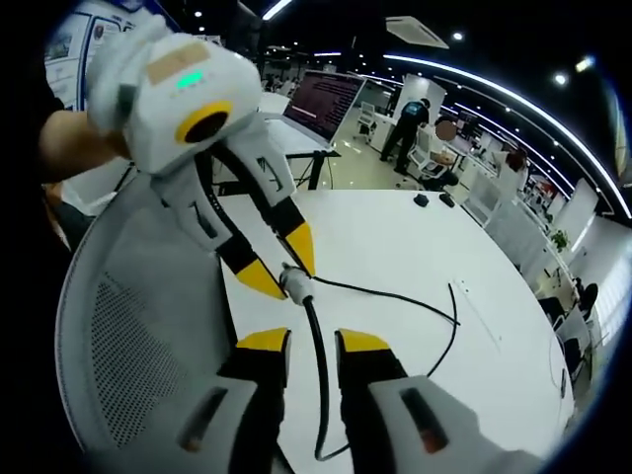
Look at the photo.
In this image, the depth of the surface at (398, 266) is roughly 492 millimetres.
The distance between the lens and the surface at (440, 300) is 435 millimetres.
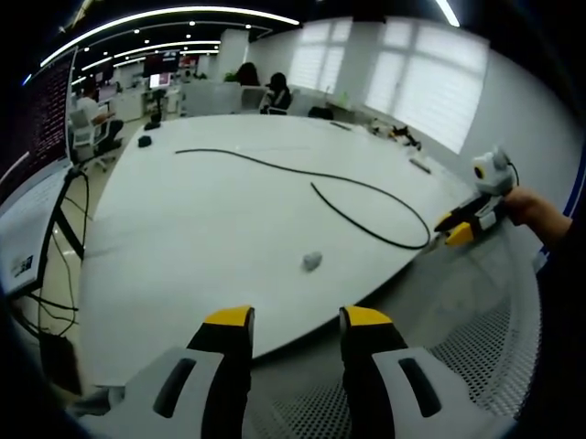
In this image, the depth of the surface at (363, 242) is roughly 381 millimetres.
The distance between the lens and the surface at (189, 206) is 357 millimetres.
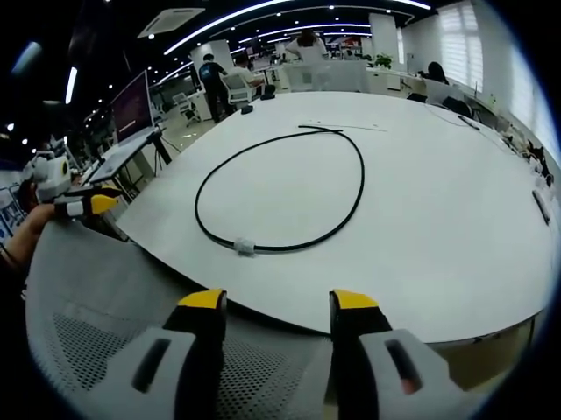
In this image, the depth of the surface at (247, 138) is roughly 579 millimetres.
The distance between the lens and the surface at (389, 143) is 421 millimetres.
